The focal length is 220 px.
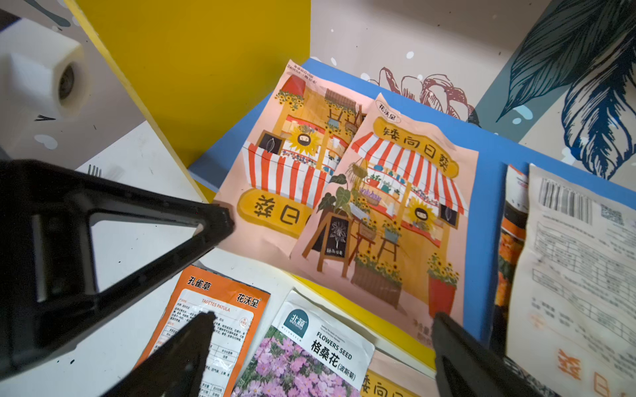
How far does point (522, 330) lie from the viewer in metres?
0.134

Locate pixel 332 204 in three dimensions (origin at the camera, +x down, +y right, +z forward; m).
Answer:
(0.006, 0.010, 0.161)

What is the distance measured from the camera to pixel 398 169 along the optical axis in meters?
0.190

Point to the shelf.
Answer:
[192,86]

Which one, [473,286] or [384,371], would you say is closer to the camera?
[473,286]

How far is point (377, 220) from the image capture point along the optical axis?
16.4 centimetres

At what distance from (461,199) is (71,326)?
9.12 inches

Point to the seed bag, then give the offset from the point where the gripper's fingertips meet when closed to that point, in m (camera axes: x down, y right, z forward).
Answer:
(275, 168), offset (-0.069, -0.032, 0.063)

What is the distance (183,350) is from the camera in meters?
0.078

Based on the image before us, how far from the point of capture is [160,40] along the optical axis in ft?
0.423

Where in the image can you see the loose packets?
(213, 309)

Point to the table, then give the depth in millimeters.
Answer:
(138, 151), 369 millimeters

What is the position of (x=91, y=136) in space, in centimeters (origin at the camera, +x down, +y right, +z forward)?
(-9.9, -40.6, 39.6)

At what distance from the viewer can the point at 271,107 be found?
182mm

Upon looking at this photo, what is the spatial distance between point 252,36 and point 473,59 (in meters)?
0.321

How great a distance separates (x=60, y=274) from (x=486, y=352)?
14.3cm

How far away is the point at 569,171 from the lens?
0.696ft

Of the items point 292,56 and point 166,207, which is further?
point 292,56

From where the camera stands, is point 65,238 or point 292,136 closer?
point 65,238

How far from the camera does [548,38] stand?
278 mm

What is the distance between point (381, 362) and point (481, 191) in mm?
197
